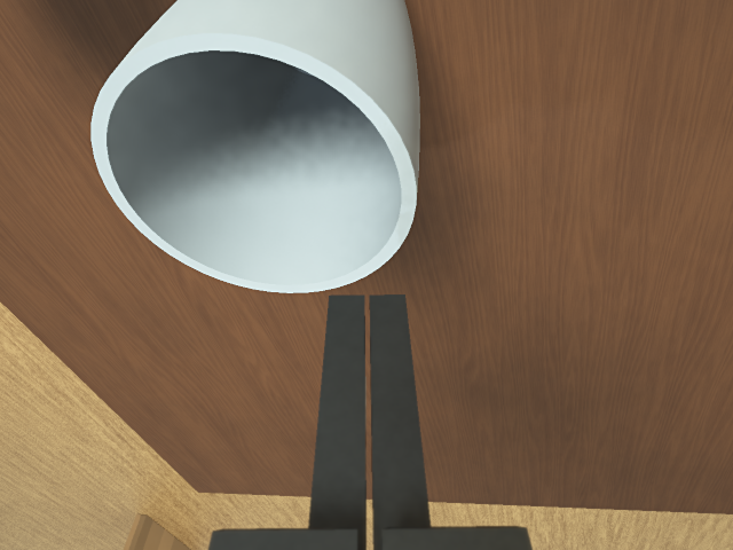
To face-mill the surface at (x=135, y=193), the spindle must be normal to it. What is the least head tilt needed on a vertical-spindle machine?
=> 89°
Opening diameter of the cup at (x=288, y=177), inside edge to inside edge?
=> 0.074 m
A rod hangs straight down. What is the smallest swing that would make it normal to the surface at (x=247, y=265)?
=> 89°
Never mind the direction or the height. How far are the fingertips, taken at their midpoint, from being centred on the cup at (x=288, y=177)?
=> 0.033 m
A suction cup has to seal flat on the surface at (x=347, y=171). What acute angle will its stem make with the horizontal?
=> 6°
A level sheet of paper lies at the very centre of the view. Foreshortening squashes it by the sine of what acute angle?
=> 41°
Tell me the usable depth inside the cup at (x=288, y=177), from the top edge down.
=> 0.097 m
